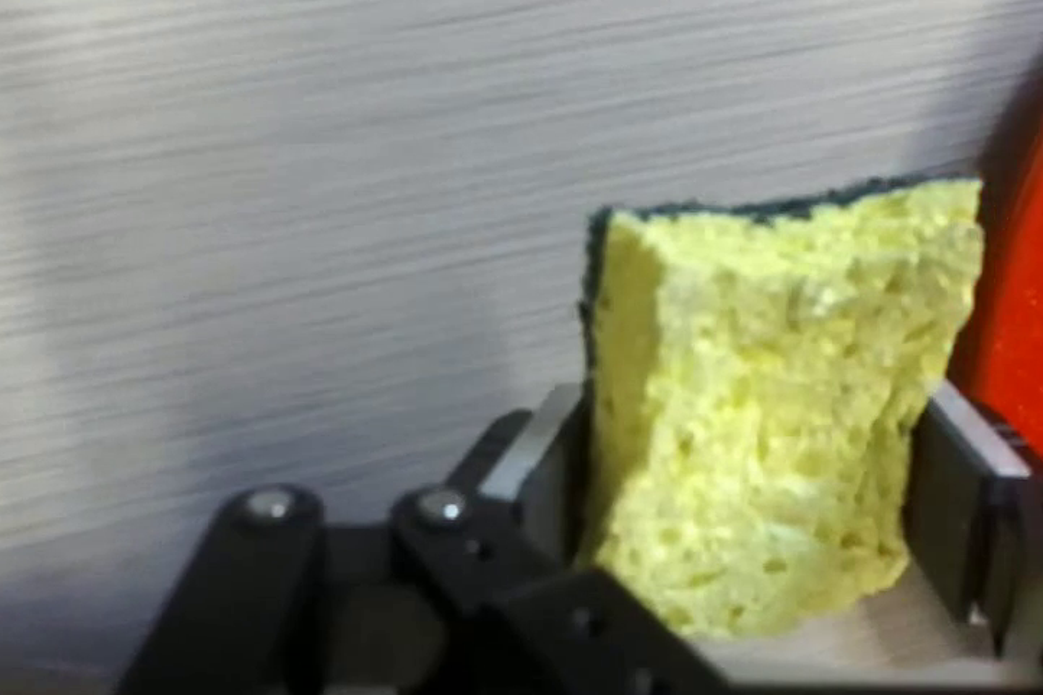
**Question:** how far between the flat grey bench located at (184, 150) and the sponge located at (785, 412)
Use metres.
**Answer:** 0.109 meters

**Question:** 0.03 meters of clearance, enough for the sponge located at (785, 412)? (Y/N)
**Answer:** N

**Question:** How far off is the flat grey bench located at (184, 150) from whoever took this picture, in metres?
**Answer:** 0.180 meters

